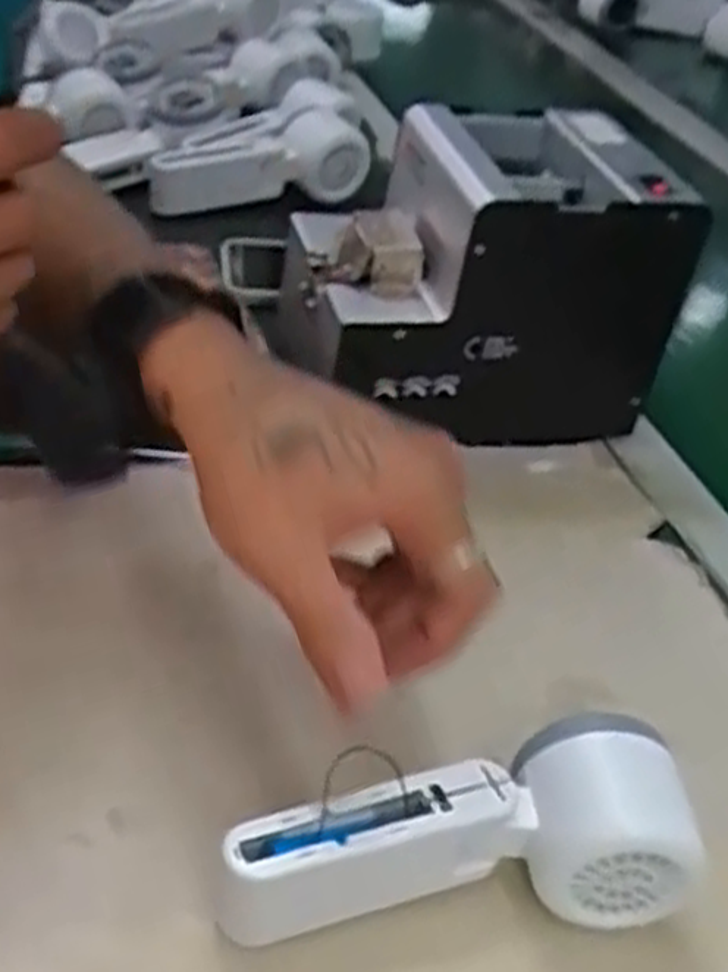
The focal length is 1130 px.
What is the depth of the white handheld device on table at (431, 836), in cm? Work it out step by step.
Opposite edges: (222, 839), (695, 815)
Actual span ~ 16.2 cm
Span in pixels = sqrt((695 - 222)**2 + (839 - 815)**2) = 474 px
Depth = focal length * actual span / span in pixels = 1130 * 16.2 / 474 = 38.6 cm
